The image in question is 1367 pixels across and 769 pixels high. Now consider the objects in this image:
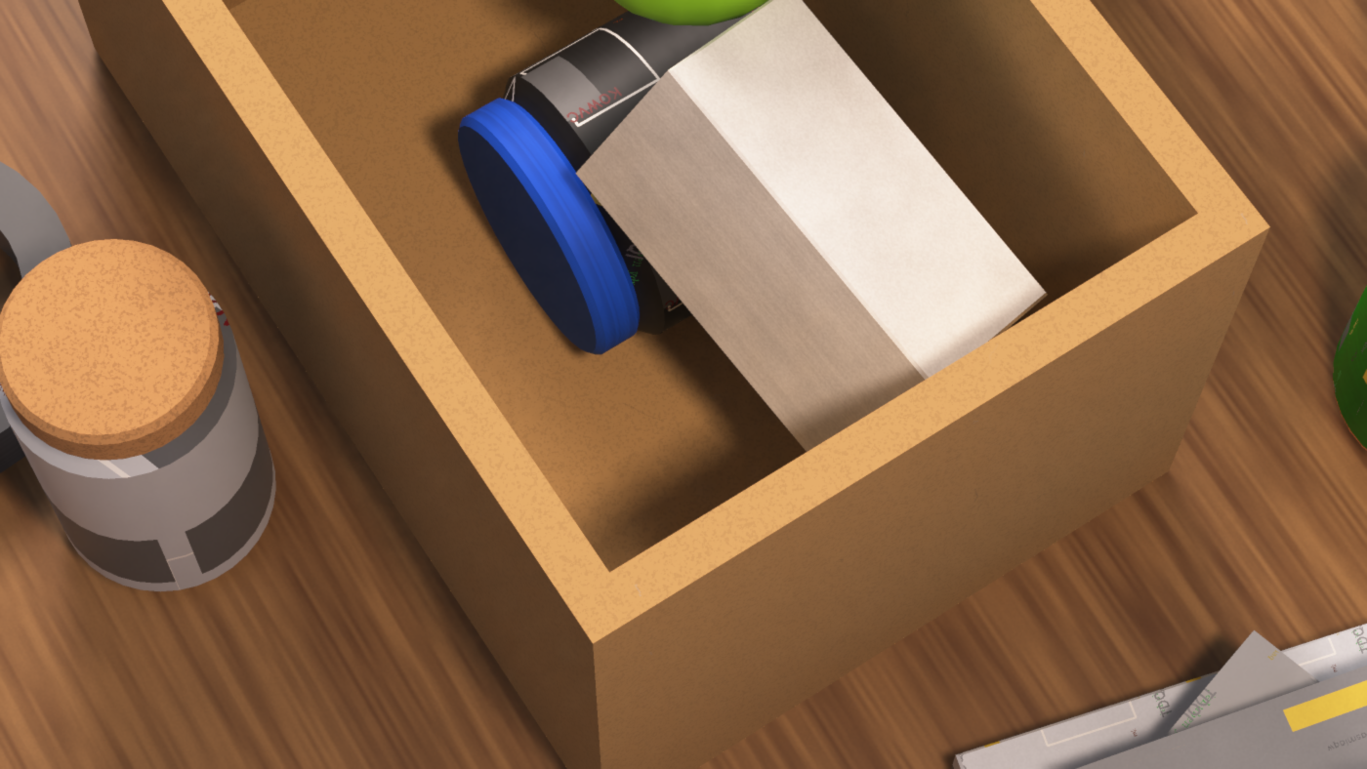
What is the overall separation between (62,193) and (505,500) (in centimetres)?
27.9

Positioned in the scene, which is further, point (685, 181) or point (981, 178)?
point (981, 178)

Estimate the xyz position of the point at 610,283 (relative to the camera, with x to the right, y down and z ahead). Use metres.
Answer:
(-0.021, -0.029, 0.890)

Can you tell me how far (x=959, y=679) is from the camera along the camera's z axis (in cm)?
91.6

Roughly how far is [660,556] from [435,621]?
0.612ft

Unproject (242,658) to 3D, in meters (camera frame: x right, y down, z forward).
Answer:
(-0.128, 0.080, 0.917)

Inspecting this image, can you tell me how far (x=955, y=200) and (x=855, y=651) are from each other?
5.64 inches

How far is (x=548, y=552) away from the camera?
750 mm

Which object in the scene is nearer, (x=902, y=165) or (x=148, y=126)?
(x=902, y=165)

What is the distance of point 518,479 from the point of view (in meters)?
0.758

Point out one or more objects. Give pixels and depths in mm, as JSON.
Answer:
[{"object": "jar", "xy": [136, 414], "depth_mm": 819}]

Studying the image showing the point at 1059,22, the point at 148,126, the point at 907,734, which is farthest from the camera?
the point at 148,126

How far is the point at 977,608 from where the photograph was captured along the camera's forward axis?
0.925m

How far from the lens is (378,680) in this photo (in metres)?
0.915

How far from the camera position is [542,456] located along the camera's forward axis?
3.081 ft

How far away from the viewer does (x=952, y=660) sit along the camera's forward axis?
3.014 ft

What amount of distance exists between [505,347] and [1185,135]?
0.246 meters

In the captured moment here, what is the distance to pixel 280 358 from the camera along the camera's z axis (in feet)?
3.129
